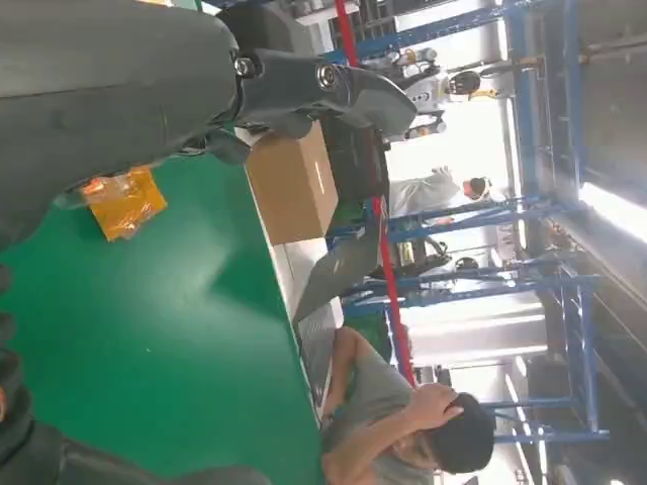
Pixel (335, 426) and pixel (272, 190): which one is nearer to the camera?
pixel (272, 190)
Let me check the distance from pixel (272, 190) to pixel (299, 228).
9.4 cm
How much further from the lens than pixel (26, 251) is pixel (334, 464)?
55.6 cm
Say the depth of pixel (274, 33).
84.1 cm
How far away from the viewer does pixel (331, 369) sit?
115.6 cm
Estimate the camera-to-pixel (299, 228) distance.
87.7 cm
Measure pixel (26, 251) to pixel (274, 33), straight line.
65.6 cm
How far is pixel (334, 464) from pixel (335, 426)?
11.1 cm
